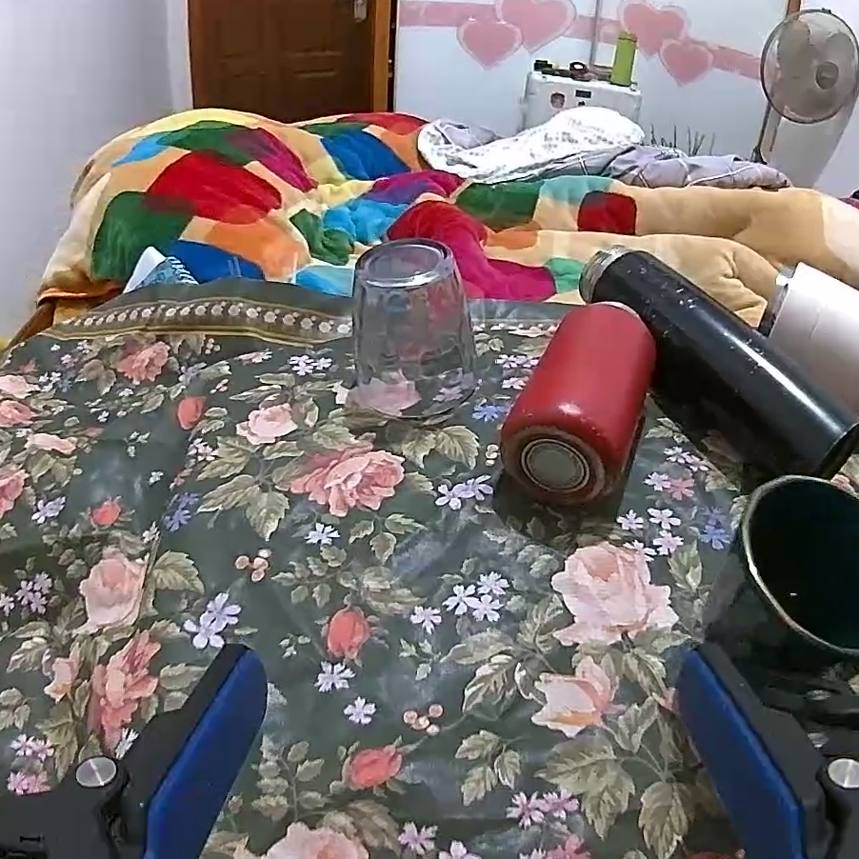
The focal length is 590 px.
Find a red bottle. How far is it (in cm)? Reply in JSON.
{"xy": [569, 434], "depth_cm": 24.8}
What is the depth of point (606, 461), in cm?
25.2
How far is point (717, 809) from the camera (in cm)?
18.9
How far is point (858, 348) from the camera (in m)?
0.31
